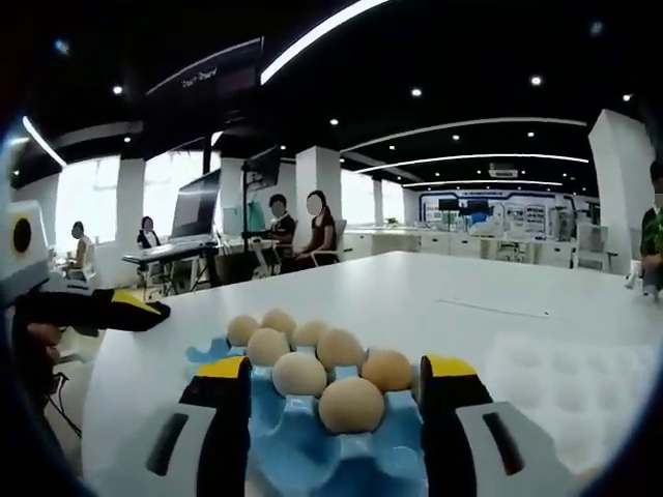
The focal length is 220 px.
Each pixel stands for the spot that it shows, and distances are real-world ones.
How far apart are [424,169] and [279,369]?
6.714 metres

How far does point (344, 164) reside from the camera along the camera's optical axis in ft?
18.903

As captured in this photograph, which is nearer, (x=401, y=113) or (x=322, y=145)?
(x=401, y=113)

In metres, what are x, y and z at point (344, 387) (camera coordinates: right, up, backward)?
(0.006, -0.079, -0.116)

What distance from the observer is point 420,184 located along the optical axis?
6.058m

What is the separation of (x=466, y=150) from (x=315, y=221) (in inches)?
176.75

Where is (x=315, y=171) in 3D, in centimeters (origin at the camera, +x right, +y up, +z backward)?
(-42.2, 183.0, -440.5)

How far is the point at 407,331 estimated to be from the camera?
11.69 inches

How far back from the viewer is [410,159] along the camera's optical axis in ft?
17.831

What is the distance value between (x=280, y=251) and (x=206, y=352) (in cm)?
250.1

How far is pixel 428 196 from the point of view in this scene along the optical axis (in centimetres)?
592.0

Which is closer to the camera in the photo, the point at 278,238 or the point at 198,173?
the point at 278,238

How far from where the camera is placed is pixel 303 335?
0.662 ft

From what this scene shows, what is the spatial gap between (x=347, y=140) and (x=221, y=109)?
14.273ft

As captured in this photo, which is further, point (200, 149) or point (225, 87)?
point (200, 149)

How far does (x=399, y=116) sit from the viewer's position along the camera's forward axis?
3.150 meters

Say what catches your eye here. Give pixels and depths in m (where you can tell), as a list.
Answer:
- counter [445,299]: 0.411 m
- egg tray [280,446]

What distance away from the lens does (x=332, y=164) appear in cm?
474.7
